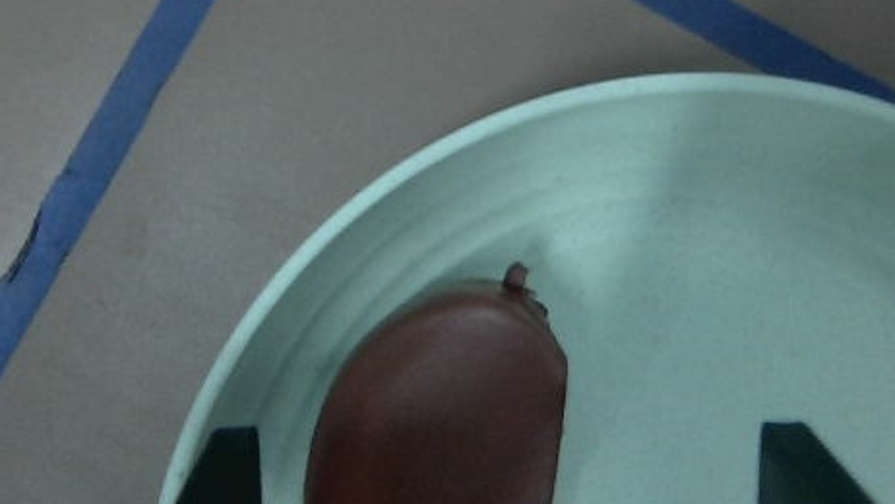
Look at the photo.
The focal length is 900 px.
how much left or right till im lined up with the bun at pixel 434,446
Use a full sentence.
To line the gripper up with the bun at pixel 434,446, it needs to move 1.2 cm to the left.

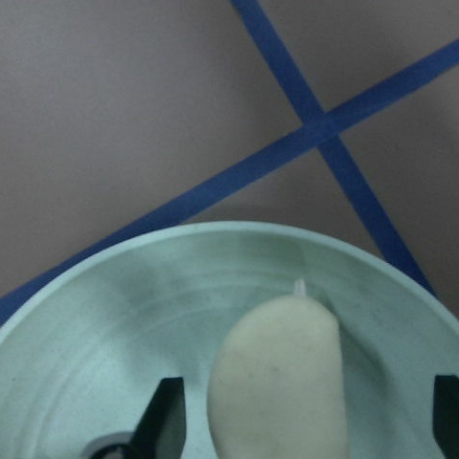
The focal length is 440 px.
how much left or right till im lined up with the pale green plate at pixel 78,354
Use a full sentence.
To line the gripper up with the pale green plate at pixel 78,354, it needs to move 8.4 cm to the left.

